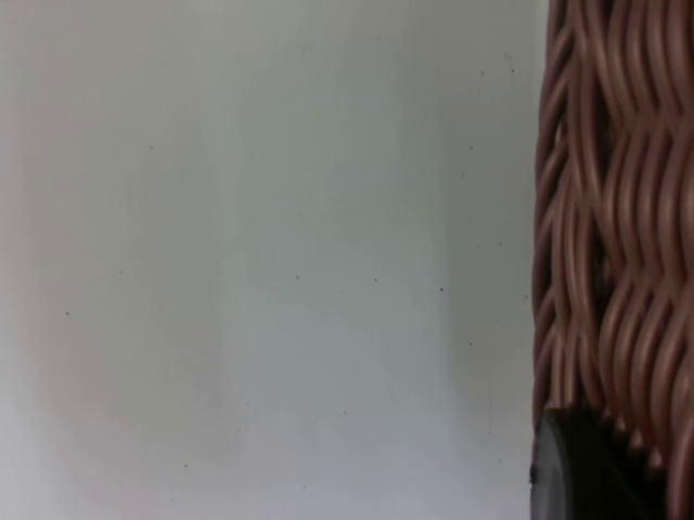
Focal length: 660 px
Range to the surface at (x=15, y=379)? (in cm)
It's roughly 21.3 cm from the lens.
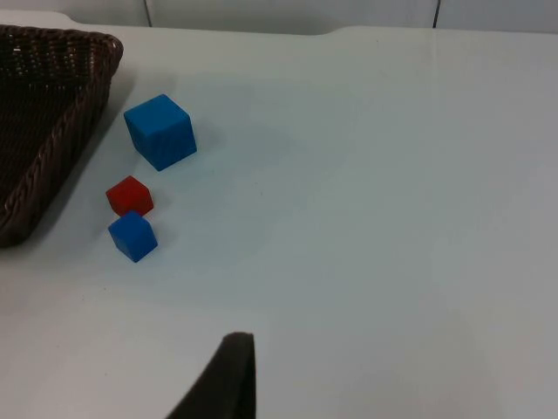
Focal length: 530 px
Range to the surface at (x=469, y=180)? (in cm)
It's roughly 53.9 cm from the lens.
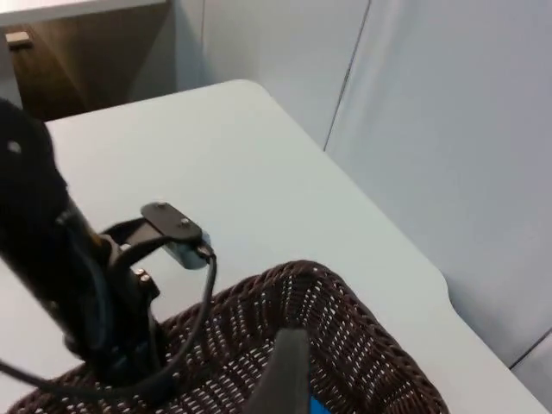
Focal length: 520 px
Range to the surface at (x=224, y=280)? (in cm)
It's roughly 64.5 cm from the lens.
